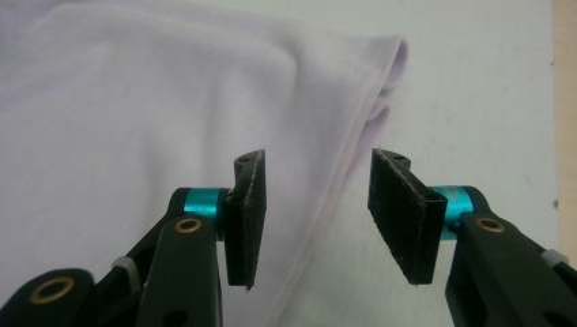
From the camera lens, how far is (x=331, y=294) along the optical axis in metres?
0.131

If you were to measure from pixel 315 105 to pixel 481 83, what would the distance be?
0.388 ft

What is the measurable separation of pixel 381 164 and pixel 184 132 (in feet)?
0.479

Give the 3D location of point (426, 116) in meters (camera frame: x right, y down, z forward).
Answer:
(0.090, -0.030, 0.191)

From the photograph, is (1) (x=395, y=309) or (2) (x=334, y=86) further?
(2) (x=334, y=86)

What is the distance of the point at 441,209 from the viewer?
70 mm

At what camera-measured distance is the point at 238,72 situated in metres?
0.233

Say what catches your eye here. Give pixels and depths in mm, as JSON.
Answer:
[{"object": "folded hem", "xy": [361, 123], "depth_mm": 186}]

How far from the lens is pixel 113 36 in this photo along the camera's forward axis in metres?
0.284

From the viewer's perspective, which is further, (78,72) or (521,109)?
(78,72)

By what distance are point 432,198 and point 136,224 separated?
0.484ft

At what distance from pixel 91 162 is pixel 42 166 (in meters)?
0.033

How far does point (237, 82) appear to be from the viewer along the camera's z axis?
225mm

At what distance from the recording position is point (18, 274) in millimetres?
146

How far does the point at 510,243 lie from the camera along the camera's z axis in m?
0.061

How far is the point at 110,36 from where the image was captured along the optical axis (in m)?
0.284

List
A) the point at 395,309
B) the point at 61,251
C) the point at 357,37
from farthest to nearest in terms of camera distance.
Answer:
the point at 357,37 → the point at 61,251 → the point at 395,309

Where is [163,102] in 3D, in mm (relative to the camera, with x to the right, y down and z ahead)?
(-92, -44, 218)
